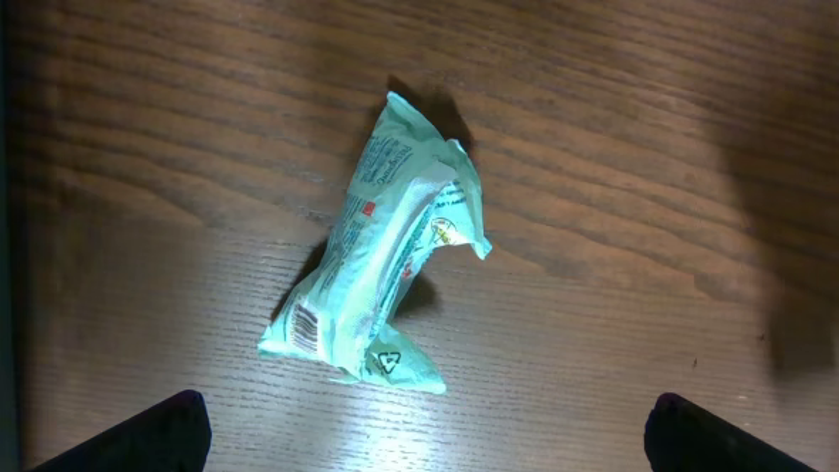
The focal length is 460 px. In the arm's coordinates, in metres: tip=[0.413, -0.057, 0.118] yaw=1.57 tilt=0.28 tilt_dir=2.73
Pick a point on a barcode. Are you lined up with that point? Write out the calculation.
Barcode: at (305, 319)
Going straight down, the gripper lands at: (397, 303)
Gap right in the image ≈ -0.036 m
Gap up in the image ≈ -0.009 m
Image right, in the arm's axes = (cos(yaw), sin(yaw)) = (cos(1.57), sin(1.57)) = (0.001, 1.000)
Image up, in the arm's axes = (-sin(yaw), cos(yaw)) = (-1.000, 0.001)
Move = gap right × image right + gap up × image up = -0.036 × (0.001, 1.000) + (-0.009) × (-1.000, 0.001) = (0.009, -0.036) m
Target = tip + move = (0.413, -0.057) + (0.009, -0.036) = (0.422, -0.093) m
Distance to move = √(0.009² + (-0.036)²) = 0.037 m
Lined up (within 0.02 m)? 0.037 ≥ 0.02, so no
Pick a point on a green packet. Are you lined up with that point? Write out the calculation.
Green packet: at (413, 201)
Going straight down, the gripper lands at: (397, 303)
Gap right in the image ≈ 0.006 m
Gap up in the image ≈ 0.038 m
Image right, in the arm's axes = (cos(yaw), sin(yaw)) = (cos(1.57), sin(1.57)) = (0.001, 1.000)
Image up, in the arm's axes = (-sin(yaw), cos(yaw)) = (-1.000, 0.001)
Move = gap right × image right + gap up × image up = 0.006 × (0.001, 1.000) + 0.038 × (-1.000, 0.001) = (-0.038, 0.006) m
Target = tip + move = (0.413, -0.057) + (-0.038, 0.006) = (0.375, -0.051) m
Distance to move = √((-0.038)² + 0.006²) = 0.038 m
Lined up (within 0.02 m)? 0.038 ≥ 0.02, so no
